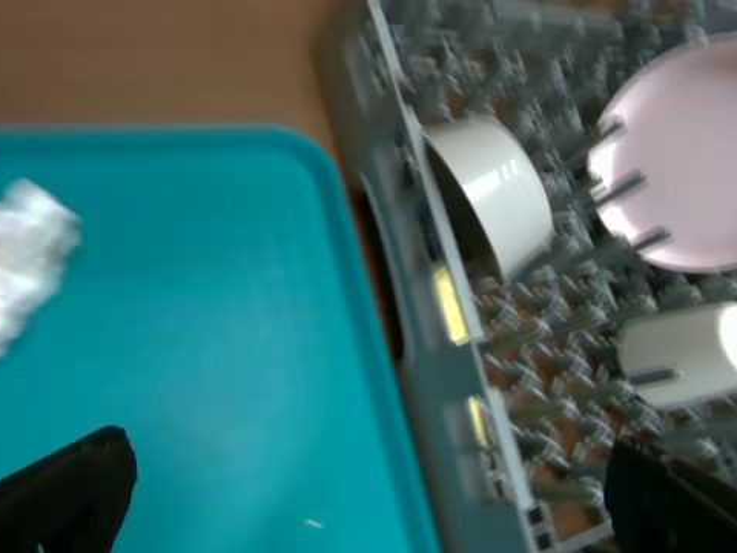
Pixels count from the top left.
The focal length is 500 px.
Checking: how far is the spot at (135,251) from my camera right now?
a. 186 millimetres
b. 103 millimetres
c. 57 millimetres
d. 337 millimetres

d.

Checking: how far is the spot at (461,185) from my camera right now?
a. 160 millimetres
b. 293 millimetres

b.

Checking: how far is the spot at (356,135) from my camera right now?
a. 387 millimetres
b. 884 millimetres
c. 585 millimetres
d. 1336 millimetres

a.

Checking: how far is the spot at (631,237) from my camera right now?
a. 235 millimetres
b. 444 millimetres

b.

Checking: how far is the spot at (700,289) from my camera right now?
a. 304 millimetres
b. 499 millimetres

b.

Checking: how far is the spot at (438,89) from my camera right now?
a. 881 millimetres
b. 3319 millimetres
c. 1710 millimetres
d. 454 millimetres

d.

